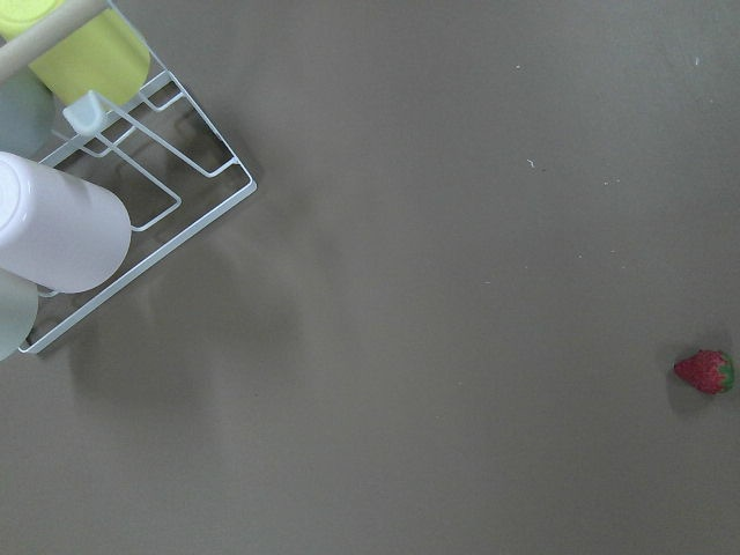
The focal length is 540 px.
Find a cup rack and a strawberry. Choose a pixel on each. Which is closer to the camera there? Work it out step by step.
Cup rack: at (63, 318), depth ≈ 43.6 cm
Strawberry: at (708, 370), depth ≈ 37.0 cm
Compare the depths: 37.0 < 43.6
Closer: strawberry
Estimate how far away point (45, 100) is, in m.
0.374
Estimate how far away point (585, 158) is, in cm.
43.3
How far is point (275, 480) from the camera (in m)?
0.401
